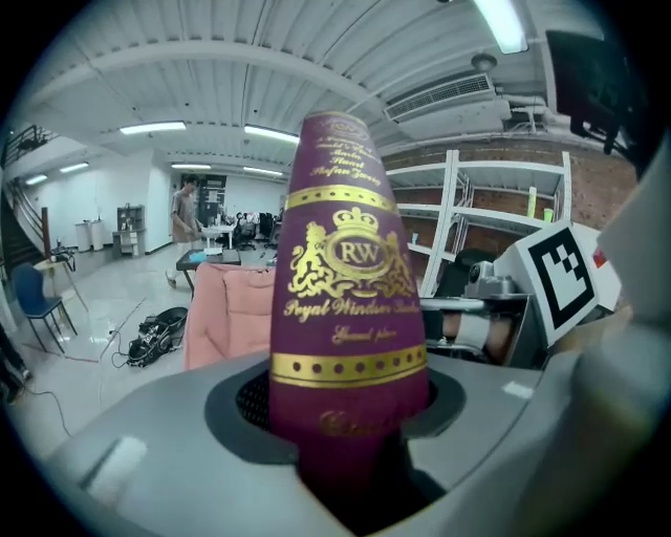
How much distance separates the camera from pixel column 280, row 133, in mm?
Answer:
That's 2159 millimeters.
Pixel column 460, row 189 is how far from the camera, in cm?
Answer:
Somewhere near 155.4 centimeters.
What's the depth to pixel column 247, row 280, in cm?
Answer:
Depth: 70.0 centimeters.
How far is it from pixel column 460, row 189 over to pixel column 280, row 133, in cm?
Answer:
Best guess: 291.2 centimeters.
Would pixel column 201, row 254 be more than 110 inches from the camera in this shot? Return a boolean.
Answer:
false
